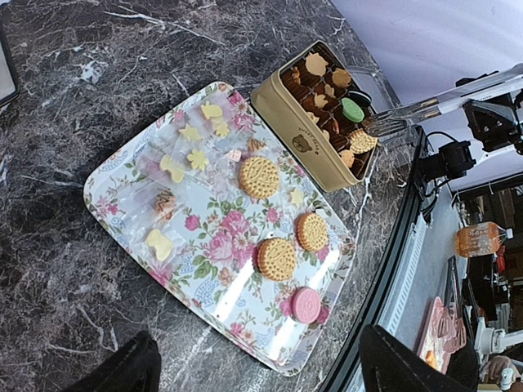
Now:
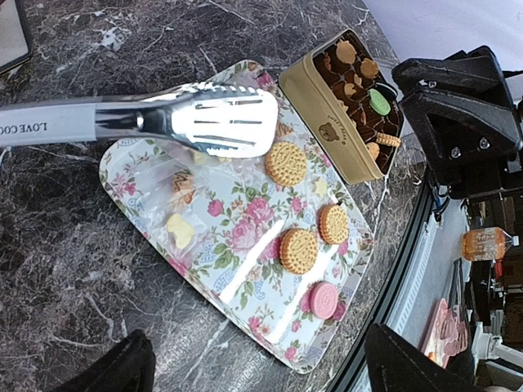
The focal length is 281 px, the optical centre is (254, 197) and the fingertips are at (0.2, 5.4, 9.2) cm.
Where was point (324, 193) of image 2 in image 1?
[300, 203]
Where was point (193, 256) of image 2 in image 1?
[173, 267]
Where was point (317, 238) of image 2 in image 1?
[295, 246]
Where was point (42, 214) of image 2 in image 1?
[35, 235]
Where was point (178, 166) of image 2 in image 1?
[160, 188]
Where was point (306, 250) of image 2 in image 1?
[284, 257]
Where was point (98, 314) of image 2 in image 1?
[89, 323]
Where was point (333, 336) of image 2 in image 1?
[317, 339]
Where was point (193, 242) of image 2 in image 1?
[172, 255]
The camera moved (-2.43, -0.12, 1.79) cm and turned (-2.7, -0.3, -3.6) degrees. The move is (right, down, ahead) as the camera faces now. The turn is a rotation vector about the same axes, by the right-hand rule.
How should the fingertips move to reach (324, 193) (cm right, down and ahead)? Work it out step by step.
In image 1: (300, 203)
Lens distortion: small
Without the rotation = (300, 203) rotated by (2.7, 0.3, 3.6) degrees = (301, 193)
Shift in x = 301 - 324 = -23 px
Pixels from centre = 301 - 254 = 47 px
Depth = (focal length × move right - pixels from centre × move ahead) / shift = (281 × (-2.43) - 47 × 1.79) / (-23) = (-682.83 - 84.13) / (-23) = -766.96 / (-23) = 33.3 cm
Right of the camera = (x - centre x) × depth / focal length = (324 - 254) × 33.3 / 281 = 8.3 cm
Down from the camera = (y - centre y) × depth / focal length = (193 - 197) × 33.3 / 281 = -0.5 cm
From the fingertips = (right, down, depth) - fingertips = (8.3, -0.5, 33.3) - (0.2, 5.4, 9.2) = (8.1, -5.9, 24.1) cm
Would closing now pinch that exact spot? no
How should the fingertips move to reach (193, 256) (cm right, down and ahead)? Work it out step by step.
In image 1: (173, 267)
Lens distortion: too large to triangulate
Depth by eye ≈ 21.8 cm
Right of the camera ≈ -4.9 cm
Down from the camera ≈ 4.7 cm
From the fingertips = (right, down, depth) - fingertips = (-4.9, 4.7, 21.8) - (0.2, 5.4, 9.2) = (-5.1, -0.7, 12.6) cm
Would closing now pinch that exact spot? no
